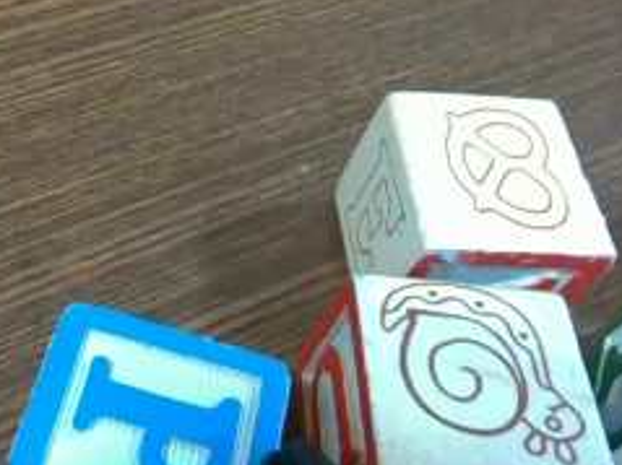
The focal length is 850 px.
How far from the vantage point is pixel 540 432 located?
0.388 feet

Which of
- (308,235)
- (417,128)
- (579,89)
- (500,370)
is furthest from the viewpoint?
(579,89)

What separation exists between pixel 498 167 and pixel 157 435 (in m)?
0.072

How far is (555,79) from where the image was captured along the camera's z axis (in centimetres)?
21.4

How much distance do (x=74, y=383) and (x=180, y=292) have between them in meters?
0.049

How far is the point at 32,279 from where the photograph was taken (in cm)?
14.6

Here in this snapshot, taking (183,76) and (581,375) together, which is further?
(183,76)

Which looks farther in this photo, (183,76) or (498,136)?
(183,76)

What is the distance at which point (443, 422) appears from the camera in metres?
0.117

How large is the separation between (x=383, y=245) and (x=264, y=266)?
2.5 centimetres

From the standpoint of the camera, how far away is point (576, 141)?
20.3cm

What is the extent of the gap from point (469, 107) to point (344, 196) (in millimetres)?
29

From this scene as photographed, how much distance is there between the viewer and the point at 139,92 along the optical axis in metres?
0.178

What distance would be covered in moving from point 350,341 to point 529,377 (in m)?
0.024

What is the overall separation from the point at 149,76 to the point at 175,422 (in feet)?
0.319

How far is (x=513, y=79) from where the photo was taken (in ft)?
0.689

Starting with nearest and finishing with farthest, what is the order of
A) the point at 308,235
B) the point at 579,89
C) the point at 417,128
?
the point at 417,128 → the point at 308,235 → the point at 579,89

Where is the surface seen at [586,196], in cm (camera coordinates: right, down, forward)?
(4.2, -0.6, 14.3)

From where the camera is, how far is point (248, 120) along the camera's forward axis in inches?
7.11

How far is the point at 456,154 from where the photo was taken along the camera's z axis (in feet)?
0.471

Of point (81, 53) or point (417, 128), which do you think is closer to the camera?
point (417, 128)

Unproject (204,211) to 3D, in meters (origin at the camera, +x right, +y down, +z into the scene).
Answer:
(-0.021, -0.004, 0.164)

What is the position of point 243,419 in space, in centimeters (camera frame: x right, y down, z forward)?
(-0.9, 2.3, 10.8)
